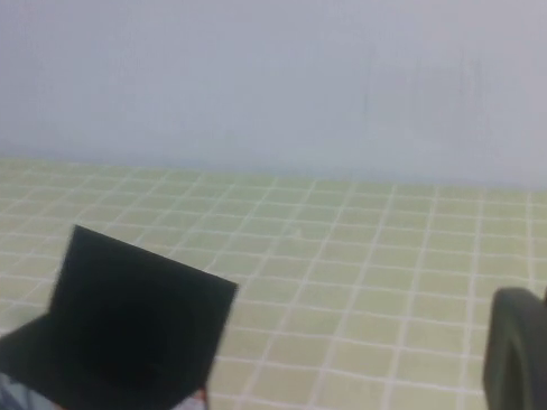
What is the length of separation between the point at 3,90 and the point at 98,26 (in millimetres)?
180

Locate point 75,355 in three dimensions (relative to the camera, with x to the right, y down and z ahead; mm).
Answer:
(-132, 101, 457)

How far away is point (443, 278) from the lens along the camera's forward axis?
57.5 centimetres

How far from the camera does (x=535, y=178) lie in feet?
2.368

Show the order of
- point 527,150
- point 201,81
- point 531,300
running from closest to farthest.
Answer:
point 531,300
point 527,150
point 201,81

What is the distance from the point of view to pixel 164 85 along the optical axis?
2.693 feet

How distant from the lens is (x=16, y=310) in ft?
1.914

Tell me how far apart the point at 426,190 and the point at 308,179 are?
0.451 feet

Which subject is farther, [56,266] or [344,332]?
[56,266]

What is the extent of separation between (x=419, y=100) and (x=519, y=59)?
106 millimetres

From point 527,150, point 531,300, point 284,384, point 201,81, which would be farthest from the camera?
point 201,81

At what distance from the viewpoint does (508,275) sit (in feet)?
1.874

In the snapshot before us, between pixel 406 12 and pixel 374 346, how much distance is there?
1.186 feet

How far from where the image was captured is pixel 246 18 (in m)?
0.749

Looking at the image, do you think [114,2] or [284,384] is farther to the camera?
[114,2]

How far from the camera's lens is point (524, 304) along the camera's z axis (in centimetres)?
10.6

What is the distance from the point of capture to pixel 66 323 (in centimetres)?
49.3

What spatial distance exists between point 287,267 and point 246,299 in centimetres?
6.1

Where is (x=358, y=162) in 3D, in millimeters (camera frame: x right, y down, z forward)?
(98, -49, 782)

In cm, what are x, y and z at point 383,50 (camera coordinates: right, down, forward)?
(11.6, -16.2, 71.6)

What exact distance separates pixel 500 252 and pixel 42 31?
0.593 metres

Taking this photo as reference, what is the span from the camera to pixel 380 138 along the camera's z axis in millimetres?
760
